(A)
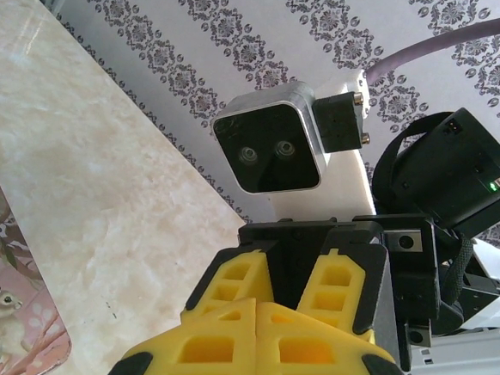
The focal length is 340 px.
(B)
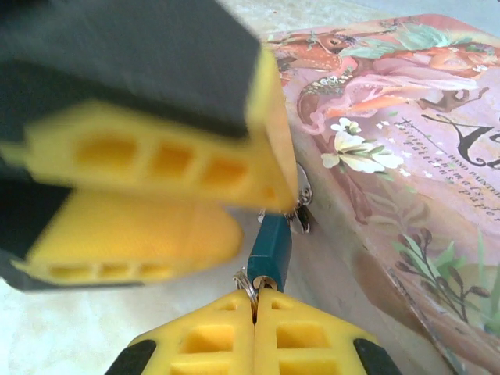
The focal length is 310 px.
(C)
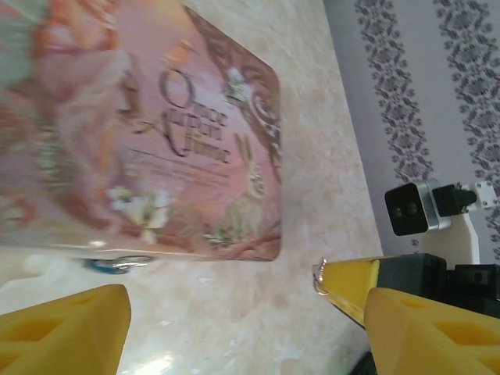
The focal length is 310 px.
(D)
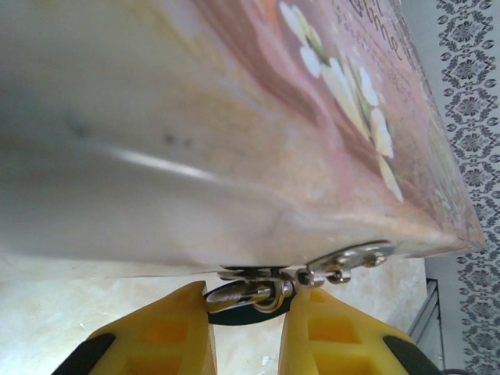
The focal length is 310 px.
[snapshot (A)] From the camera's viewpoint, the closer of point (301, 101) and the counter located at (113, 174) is point (301, 101).
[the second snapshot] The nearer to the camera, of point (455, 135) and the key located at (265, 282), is the key located at (265, 282).
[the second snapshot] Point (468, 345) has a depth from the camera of 77 millimetres.
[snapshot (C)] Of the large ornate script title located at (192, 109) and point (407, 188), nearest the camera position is the large ornate script title located at (192, 109).
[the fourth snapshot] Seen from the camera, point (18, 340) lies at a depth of 115 millimetres.
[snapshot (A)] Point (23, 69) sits 493 millimetres from the camera.
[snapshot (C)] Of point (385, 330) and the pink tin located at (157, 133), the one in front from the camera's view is point (385, 330).
